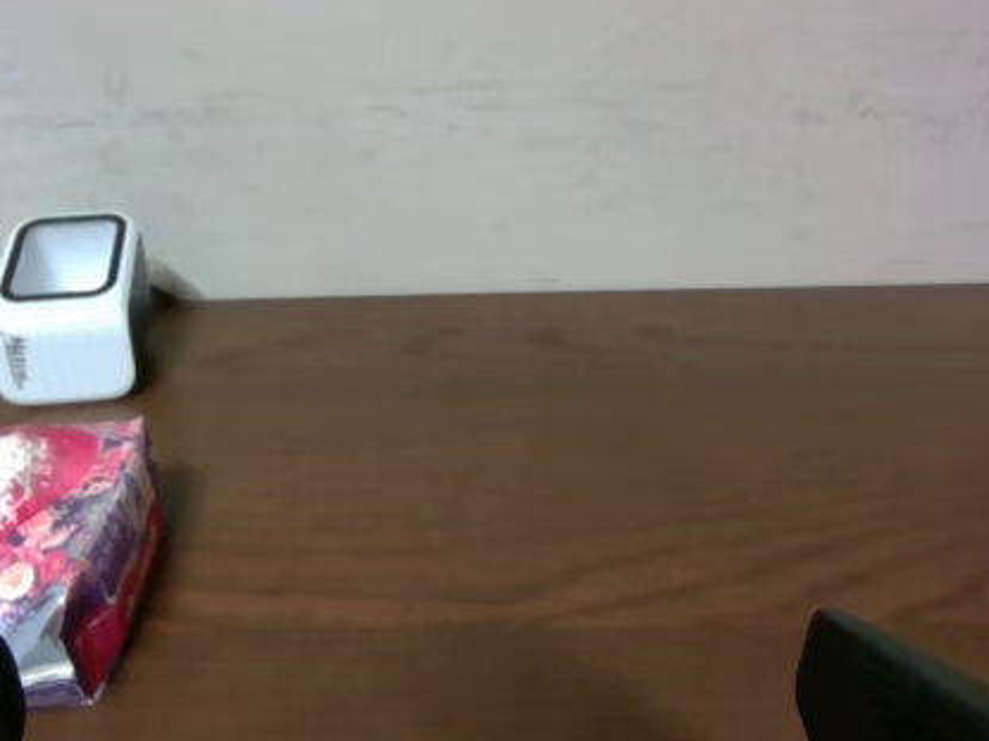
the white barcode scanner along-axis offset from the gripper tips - 377mm
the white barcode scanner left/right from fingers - 197mm left
